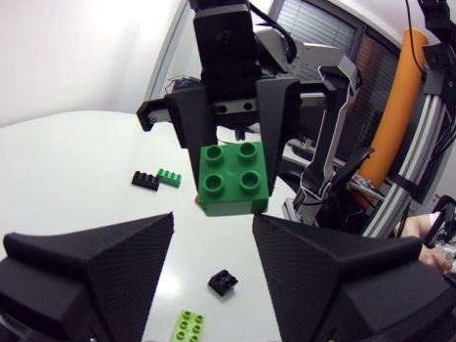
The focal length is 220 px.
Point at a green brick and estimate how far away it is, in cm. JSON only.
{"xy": [232, 180], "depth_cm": 9.9}
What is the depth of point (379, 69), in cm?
241.2
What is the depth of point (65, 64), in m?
0.657
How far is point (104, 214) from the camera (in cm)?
35.8
